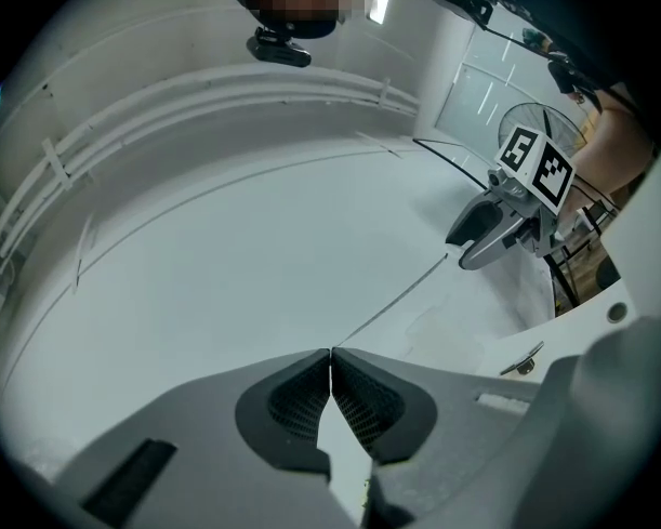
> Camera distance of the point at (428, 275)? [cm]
64.7 cm
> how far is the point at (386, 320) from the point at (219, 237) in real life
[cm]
74.3 cm
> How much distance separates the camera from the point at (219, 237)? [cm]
62.3 cm
